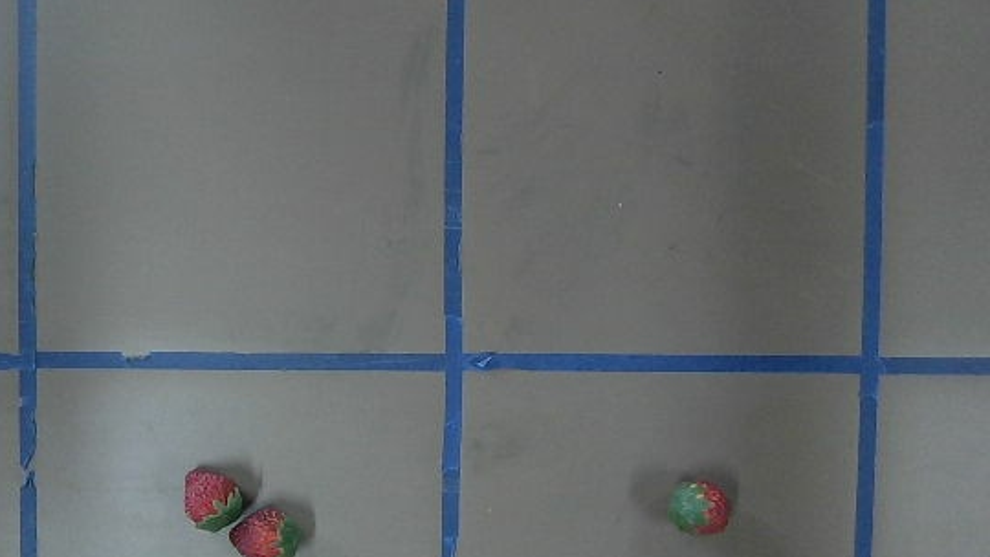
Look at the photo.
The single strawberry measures 1.3 inches across.
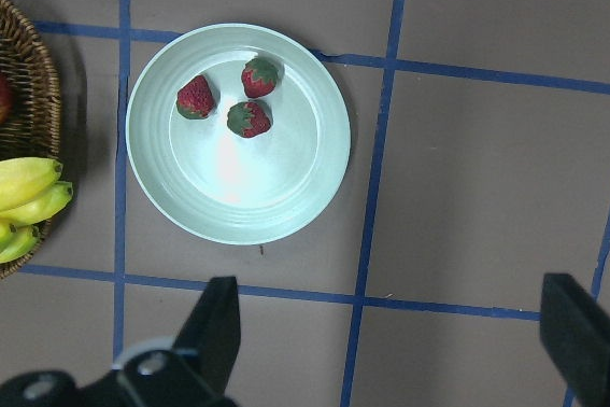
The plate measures 7.8 inches across.
